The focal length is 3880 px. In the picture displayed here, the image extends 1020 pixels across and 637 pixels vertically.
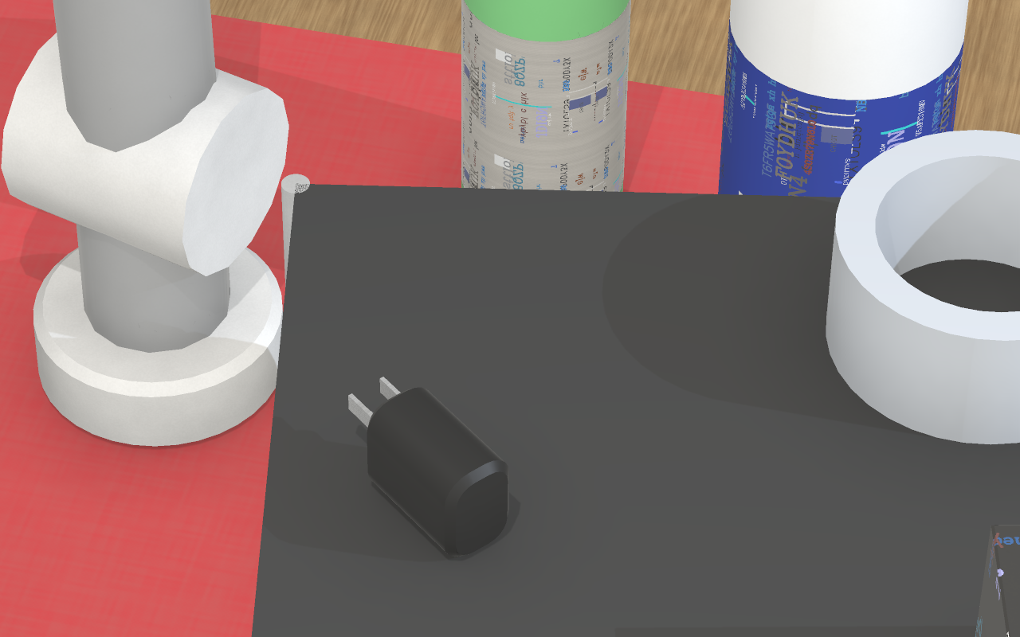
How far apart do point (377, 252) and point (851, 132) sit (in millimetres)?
200

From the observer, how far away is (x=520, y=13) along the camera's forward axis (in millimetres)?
1498

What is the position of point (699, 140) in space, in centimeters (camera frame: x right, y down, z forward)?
(8.0, -7.5, 163.7)

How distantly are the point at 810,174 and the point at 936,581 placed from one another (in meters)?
0.257

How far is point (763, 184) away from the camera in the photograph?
4.808 feet

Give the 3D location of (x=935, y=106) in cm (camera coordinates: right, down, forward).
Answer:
(15.8, -7.9, 144.1)

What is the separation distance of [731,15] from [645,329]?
7.00 inches

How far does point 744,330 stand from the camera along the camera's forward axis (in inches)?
51.79

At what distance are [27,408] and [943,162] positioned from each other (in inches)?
16.02

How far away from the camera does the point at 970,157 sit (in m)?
1.308

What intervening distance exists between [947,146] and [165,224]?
0.972ft

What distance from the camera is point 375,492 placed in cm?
125.9

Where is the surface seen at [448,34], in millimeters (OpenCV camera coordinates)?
(-45, -209, 2854)

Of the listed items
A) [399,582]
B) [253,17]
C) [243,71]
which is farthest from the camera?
[253,17]

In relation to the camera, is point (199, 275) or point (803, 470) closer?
point (803, 470)

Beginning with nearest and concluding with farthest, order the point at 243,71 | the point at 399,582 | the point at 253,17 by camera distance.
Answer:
1. the point at 399,582
2. the point at 243,71
3. the point at 253,17

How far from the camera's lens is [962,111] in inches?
110.14

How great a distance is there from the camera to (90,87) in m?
1.403

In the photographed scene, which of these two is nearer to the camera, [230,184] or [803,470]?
[803,470]

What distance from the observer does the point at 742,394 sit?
1293 millimetres

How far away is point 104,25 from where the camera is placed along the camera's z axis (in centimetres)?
137.7

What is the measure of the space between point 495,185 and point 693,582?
1.204 ft
